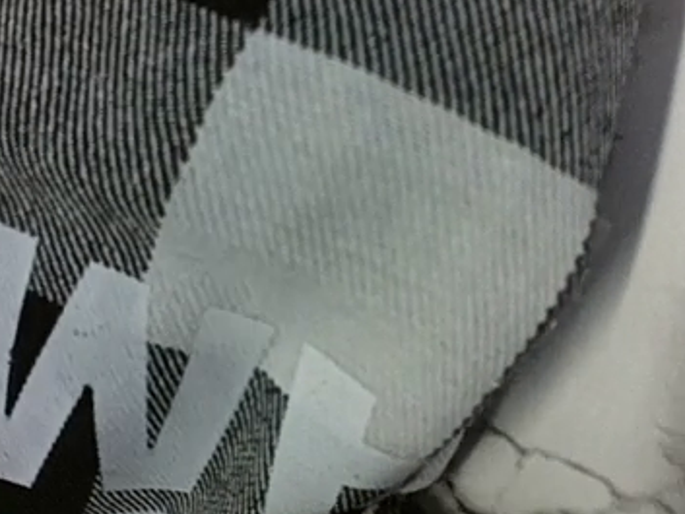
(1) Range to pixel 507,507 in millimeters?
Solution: 88
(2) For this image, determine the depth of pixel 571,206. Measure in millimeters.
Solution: 70
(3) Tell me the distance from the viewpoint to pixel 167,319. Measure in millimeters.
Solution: 77
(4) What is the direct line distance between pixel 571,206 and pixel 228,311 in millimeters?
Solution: 40
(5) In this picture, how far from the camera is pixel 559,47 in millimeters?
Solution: 65
